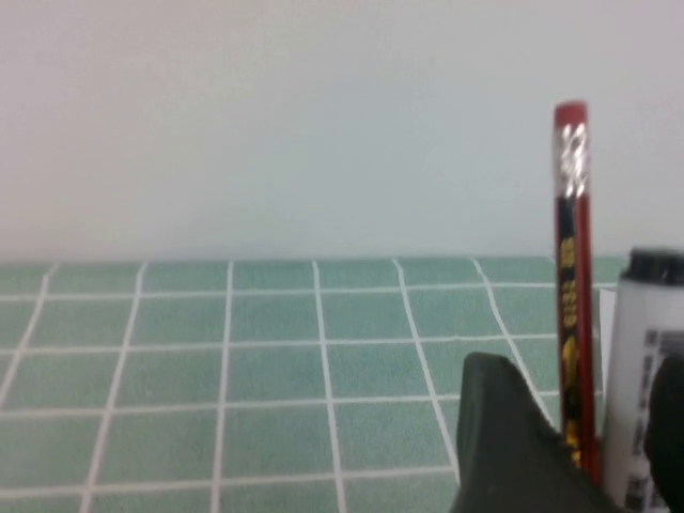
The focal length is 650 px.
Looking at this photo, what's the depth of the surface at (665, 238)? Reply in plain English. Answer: The depth of the surface at (665, 238) is 417 millimeters.
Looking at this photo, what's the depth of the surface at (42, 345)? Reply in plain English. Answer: The depth of the surface at (42, 345) is 332 millimeters.
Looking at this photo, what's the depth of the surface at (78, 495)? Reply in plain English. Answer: The depth of the surface at (78, 495) is 259 millimeters.
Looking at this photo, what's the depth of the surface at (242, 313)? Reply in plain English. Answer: The depth of the surface at (242, 313) is 361 millimeters.
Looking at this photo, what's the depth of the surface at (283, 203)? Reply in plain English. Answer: The depth of the surface at (283, 203) is 378 millimeters.
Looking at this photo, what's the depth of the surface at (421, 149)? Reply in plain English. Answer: The depth of the surface at (421, 149) is 366 millimeters.
